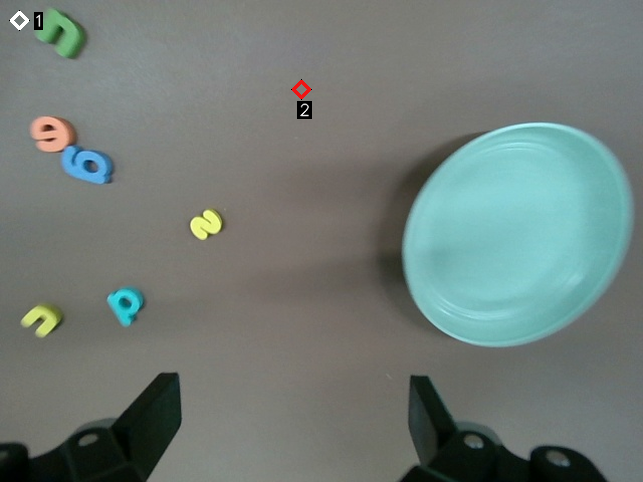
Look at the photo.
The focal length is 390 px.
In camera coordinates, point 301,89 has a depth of 0.30m.
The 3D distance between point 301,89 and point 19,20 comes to 0.20m.
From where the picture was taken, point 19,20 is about 0.27m away.
